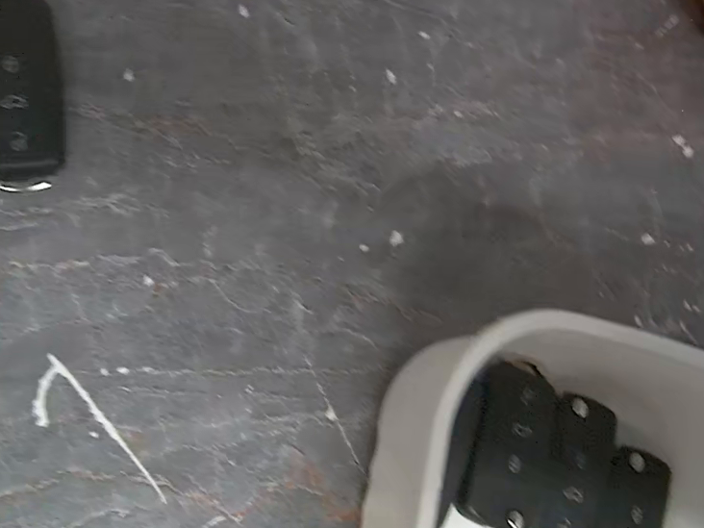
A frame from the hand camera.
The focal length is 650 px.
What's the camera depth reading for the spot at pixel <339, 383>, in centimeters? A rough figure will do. 28
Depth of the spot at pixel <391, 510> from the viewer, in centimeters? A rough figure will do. 24
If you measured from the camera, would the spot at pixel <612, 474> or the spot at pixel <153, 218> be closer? spot at pixel <153, 218>
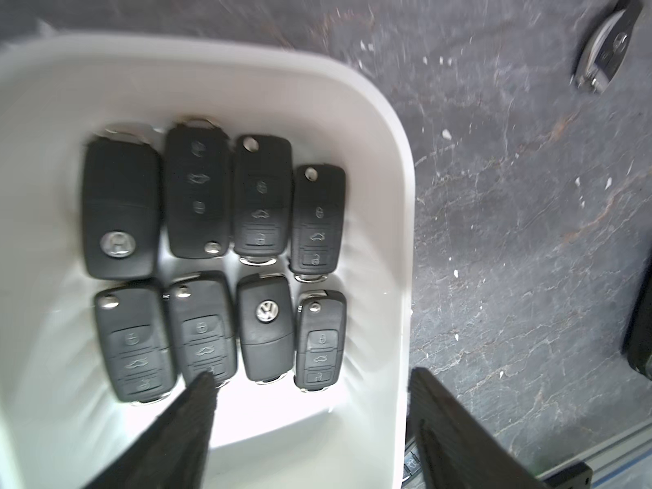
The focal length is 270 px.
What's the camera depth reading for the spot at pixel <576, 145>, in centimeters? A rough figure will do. 25
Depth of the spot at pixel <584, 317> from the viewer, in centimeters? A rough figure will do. 31
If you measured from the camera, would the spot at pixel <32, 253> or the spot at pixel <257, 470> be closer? spot at pixel <32, 253>
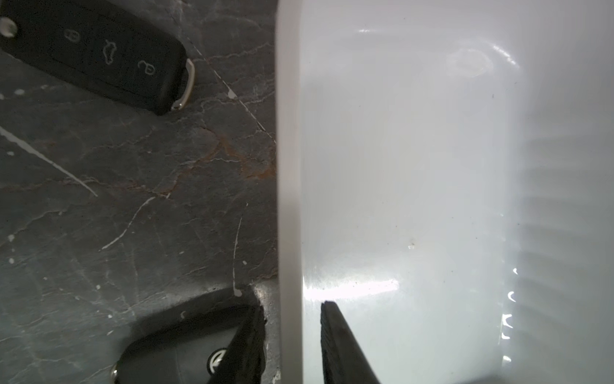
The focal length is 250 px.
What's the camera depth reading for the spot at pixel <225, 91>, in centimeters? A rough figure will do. 12
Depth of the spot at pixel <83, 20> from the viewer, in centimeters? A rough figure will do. 9
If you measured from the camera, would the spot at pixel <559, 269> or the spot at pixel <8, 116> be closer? spot at pixel <8, 116>
